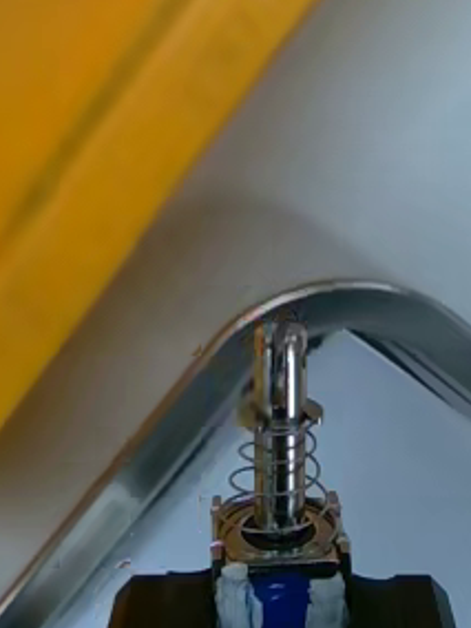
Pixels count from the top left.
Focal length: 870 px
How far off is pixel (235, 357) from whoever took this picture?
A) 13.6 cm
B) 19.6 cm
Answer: B) 19.6 cm
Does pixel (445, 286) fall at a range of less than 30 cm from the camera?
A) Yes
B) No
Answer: A) Yes
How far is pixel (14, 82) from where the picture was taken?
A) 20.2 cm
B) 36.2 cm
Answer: A) 20.2 cm
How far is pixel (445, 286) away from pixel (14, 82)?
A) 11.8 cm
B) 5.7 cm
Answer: A) 11.8 cm
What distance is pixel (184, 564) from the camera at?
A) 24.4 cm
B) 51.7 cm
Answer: A) 24.4 cm
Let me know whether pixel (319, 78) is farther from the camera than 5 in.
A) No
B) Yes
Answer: B) Yes
